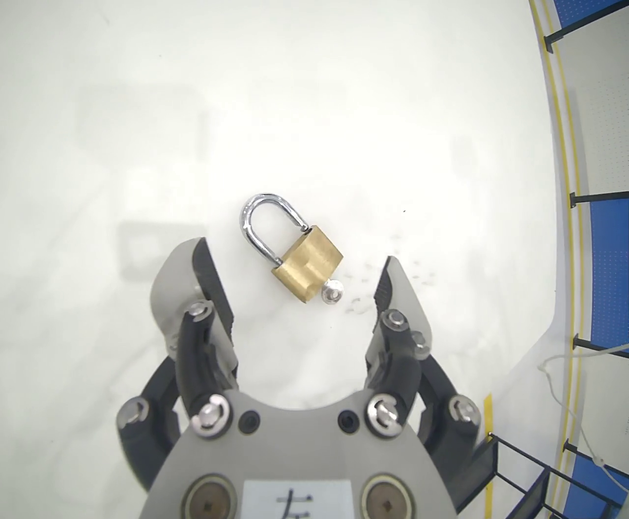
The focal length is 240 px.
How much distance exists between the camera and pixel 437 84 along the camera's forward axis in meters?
0.216

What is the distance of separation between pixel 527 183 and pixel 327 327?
1.176ft

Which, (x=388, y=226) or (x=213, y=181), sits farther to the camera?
(x=388, y=226)

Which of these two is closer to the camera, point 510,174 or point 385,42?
point 385,42

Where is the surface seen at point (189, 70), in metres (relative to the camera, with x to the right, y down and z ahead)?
(-0.067, -0.109, 0.129)

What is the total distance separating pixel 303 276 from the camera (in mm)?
155

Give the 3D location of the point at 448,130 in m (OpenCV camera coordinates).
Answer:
(0.144, -0.130, 0.229)

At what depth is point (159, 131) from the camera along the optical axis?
12.7 cm

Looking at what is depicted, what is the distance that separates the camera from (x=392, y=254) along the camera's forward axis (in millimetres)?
209

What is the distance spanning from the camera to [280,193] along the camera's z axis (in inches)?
6.33

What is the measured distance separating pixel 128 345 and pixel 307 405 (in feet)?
0.453

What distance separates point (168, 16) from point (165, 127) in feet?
0.211

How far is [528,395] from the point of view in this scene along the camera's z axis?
1.935m

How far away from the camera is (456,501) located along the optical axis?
1.469 m

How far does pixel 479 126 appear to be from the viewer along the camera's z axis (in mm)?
250

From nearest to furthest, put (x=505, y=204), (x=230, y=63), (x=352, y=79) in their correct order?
(x=230, y=63) < (x=352, y=79) < (x=505, y=204)

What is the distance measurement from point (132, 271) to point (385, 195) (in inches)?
7.47

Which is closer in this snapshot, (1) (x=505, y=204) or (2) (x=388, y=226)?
(2) (x=388, y=226)

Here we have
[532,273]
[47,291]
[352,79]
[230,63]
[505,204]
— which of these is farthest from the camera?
[532,273]

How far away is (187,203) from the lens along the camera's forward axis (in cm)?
13.7

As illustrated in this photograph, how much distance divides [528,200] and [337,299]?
0.342 meters

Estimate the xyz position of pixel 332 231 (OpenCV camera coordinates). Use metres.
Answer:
(0.021, -0.022, 0.181)

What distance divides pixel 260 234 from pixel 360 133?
113 millimetres
